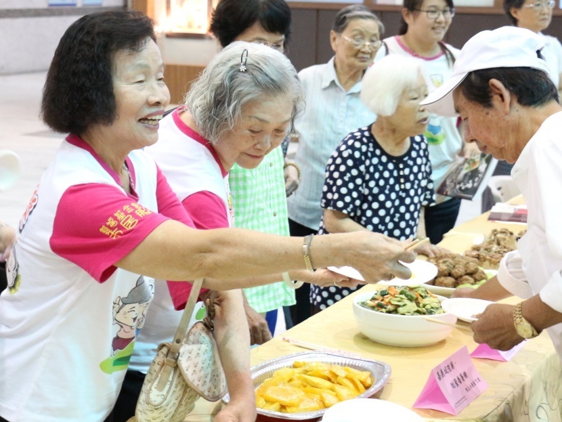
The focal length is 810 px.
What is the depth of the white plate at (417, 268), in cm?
258.2
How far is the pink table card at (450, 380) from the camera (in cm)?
184.3
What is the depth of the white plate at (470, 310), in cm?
233.6
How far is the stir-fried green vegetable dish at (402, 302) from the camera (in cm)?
224.2
